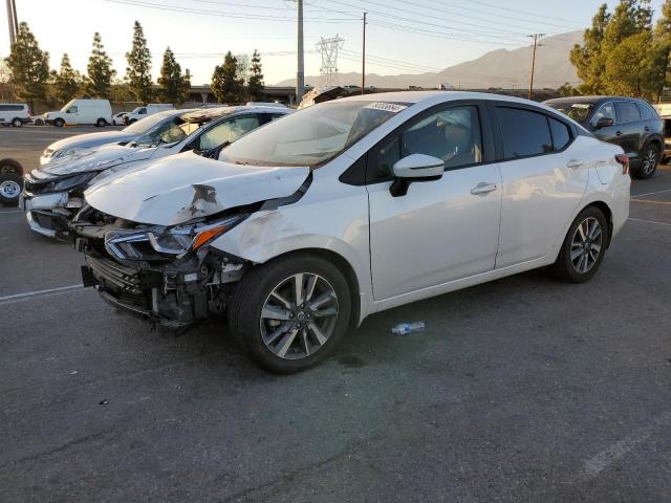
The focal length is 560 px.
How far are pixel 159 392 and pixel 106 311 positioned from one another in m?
1.52

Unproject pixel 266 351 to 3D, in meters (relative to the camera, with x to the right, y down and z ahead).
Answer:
(-0.41, 0.60, 3.33)

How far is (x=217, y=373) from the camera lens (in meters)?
3.52

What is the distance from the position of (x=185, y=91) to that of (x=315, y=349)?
251 feet

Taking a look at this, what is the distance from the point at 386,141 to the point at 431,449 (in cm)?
196

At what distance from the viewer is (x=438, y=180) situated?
3.88 meters

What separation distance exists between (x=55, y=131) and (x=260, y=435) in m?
41.1

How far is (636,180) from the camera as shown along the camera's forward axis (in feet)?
41.6

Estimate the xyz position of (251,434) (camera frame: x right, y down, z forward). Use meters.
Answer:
(-0.44, 0.95, 2.88)

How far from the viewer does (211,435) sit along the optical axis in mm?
2869

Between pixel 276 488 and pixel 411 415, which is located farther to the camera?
pixel 411 415

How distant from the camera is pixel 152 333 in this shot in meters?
4.09

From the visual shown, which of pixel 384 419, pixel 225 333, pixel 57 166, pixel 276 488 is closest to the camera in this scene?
pixel 276 488

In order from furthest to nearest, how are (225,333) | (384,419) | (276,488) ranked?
(225,333)
(384,419)
(276,488)

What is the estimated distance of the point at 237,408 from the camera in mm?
3121

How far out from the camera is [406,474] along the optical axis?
2568 millimetres

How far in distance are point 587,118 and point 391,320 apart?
8.73 m

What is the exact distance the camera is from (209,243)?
3.14 meters

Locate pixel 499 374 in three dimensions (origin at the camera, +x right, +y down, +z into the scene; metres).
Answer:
(1.04, 0.78, 3.52)

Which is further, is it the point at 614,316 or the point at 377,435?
the point at 614,316

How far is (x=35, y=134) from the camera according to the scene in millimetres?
33344

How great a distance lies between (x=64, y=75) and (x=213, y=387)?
7954 centimetres
